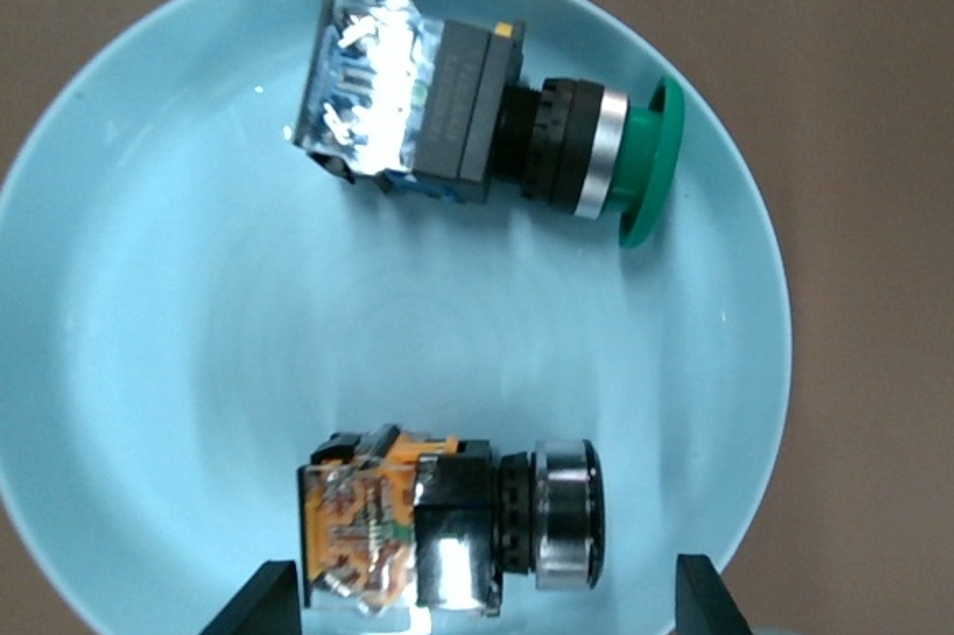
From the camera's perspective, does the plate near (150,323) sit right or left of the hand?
left
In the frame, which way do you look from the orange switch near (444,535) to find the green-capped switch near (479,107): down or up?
up
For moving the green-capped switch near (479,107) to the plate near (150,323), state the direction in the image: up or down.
down
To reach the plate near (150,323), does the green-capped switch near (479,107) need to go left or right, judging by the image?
left
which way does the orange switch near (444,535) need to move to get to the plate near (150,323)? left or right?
left
